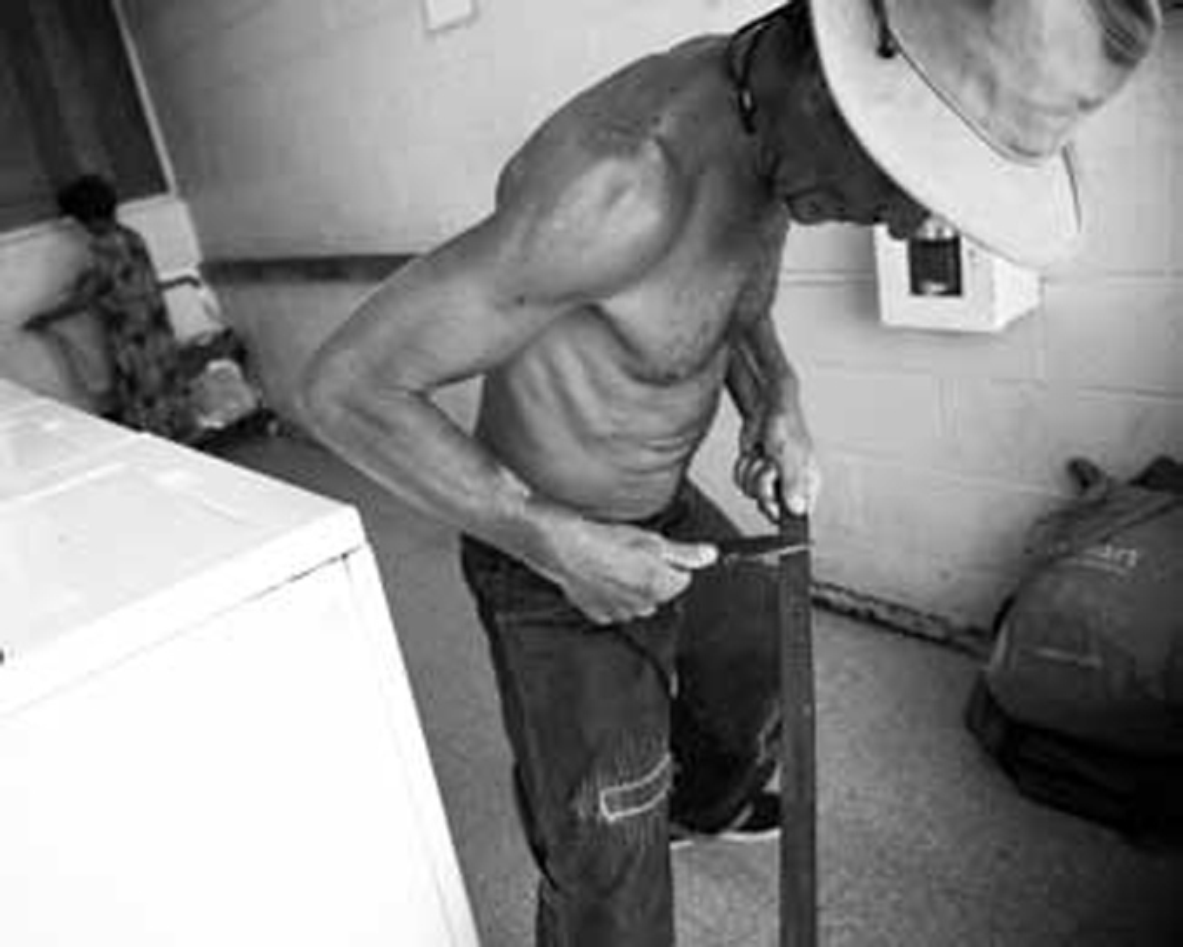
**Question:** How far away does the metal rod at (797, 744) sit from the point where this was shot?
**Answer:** 196.1 centimeters

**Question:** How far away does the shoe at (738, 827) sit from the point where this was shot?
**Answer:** 255.7 centimeters

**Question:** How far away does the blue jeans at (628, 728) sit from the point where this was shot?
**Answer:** 202.9 centimeters

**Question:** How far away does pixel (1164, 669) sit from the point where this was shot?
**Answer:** 231.0 centimeters

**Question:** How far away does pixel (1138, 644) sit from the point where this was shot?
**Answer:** 233.4 centimeters

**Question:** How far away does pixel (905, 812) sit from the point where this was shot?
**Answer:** 256.8 centimeters

